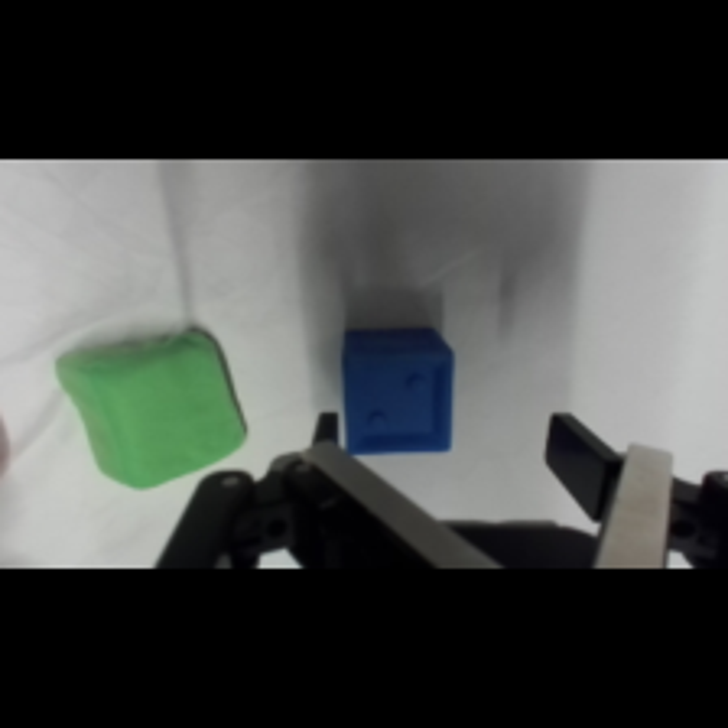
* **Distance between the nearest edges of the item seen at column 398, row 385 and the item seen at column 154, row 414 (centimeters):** 7
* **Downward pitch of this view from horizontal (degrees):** 75
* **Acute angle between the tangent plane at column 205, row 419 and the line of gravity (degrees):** 49
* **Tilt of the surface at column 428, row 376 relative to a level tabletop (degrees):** 1
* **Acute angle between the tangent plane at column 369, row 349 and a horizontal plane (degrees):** 86
